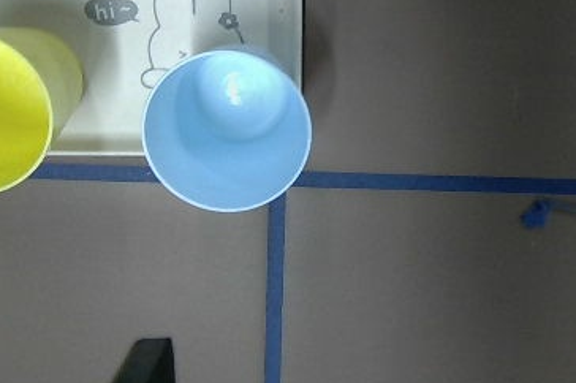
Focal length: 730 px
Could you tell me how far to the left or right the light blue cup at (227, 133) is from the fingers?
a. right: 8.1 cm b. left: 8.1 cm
b.
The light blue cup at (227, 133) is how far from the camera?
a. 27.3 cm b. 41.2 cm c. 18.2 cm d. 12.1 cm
b.
